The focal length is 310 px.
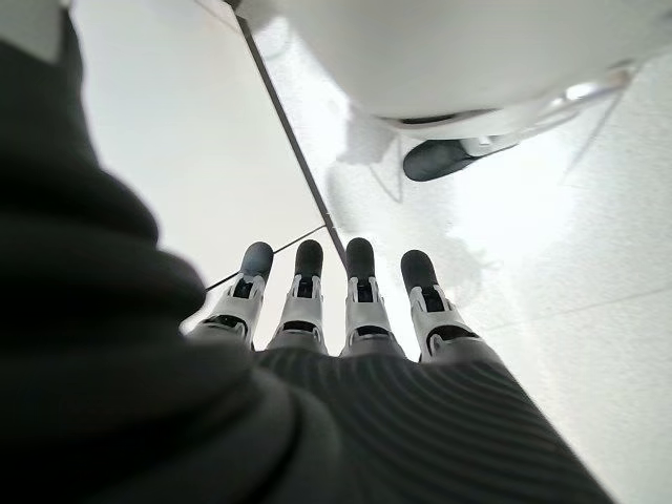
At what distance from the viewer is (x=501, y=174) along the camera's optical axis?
0.489 meters

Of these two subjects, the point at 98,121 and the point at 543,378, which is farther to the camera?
the point at 543,378

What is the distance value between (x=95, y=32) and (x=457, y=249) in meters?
0.555

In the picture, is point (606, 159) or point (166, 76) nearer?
point (166, 76)

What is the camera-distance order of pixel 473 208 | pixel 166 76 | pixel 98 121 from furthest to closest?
1. pixel 473 208
2. pixel 166 76
3. pixel 98 121

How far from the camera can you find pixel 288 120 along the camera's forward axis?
590 millimetres

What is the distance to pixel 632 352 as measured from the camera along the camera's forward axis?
478 mm

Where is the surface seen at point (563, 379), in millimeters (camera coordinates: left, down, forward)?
(-433, 213, 529)

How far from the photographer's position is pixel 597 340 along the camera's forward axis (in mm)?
494

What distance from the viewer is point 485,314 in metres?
0.550

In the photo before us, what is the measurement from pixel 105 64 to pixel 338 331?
41.1 centimetres

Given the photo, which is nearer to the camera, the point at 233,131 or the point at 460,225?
the point at 233,131

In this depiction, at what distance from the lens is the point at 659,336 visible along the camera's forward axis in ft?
1.503

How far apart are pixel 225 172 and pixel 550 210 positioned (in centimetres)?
47.9

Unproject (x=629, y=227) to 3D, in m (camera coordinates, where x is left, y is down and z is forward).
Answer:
(-0.460, -0.038, 0.442)

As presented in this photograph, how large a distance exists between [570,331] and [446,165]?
0.337 meters

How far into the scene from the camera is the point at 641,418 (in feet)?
1.621

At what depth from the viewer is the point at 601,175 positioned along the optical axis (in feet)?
1.448

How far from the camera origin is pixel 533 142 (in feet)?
1.517

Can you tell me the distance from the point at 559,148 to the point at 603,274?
0.663ft

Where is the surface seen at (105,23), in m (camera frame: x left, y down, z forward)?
(0.194, -0.221, 0.300)

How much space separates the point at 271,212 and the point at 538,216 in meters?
0.409

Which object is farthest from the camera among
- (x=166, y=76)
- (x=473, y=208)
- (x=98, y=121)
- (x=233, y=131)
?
(x=473, y=208)
